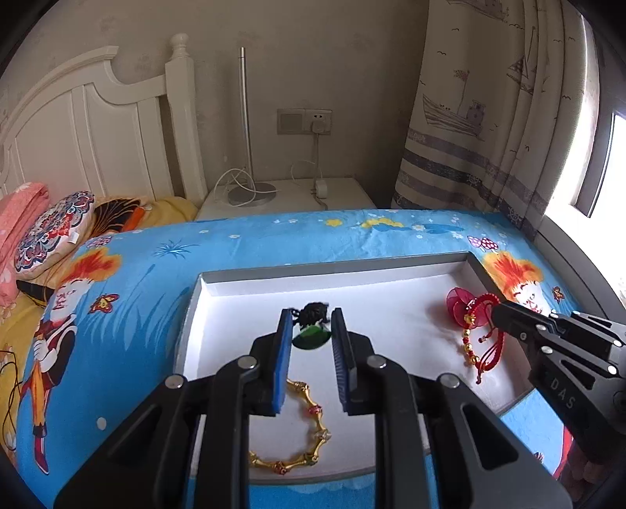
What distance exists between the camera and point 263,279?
22.0cm

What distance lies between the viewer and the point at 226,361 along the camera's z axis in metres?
0.172

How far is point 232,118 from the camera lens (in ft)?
2.148

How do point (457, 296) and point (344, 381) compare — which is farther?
point (457, 296)

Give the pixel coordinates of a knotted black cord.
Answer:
(313, 311)

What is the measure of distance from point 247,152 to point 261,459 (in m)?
0.724

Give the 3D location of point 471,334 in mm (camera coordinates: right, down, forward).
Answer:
(155, 74, 188)

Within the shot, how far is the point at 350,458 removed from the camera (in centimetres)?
11.7

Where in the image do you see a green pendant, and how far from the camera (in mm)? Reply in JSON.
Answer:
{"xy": [310, 336], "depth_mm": 121}

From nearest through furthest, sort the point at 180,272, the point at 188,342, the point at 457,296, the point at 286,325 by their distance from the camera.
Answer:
the point at 286,325
the point at 188,342
the point at 457,296
the point at 180,272

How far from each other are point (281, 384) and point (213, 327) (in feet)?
0.481

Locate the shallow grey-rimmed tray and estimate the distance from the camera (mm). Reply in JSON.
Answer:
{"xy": [333, 268], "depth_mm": 225}

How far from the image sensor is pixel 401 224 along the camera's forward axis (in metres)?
0.335

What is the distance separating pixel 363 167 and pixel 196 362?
32.62 inches

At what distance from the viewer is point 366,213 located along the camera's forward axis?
1.132 feet

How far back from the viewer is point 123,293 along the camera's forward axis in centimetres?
21.2

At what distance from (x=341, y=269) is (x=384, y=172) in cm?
74.6

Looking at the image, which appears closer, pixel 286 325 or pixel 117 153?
pixel 286 325

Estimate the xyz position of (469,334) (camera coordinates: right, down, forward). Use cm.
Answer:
(15.1, 7.4, 18.8)

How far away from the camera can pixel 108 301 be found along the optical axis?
7.90 inches

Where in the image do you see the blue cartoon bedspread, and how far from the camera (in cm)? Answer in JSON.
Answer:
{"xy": [137, 274], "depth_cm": 23.4}
